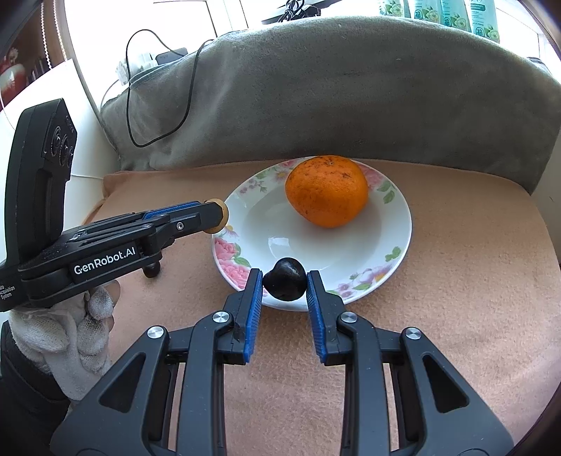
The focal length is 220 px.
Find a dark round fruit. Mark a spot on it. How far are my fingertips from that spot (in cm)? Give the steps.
Where the fingertips would meet: pixel (283, 281), depth ≈ 12.9 cm
Dark round fruit: pixel (285, 283), depth ≈ 11.2 cm
Forward = object depth - fingertip depth = 11.2 - 12.9 = -1.7 cm
Right of the fingertips ≈ 0.1 cm
Down from the fingertips ≈ -0.3 cm
Total distance = sqrt(forward^2 + right^2 + down^2) = sqrt((-1.7)^2 + 0.1^2 + (-0.3)^2) = 1.7 cm
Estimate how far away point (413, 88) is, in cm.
15.6
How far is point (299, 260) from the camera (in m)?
0.186
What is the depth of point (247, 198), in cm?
23.2
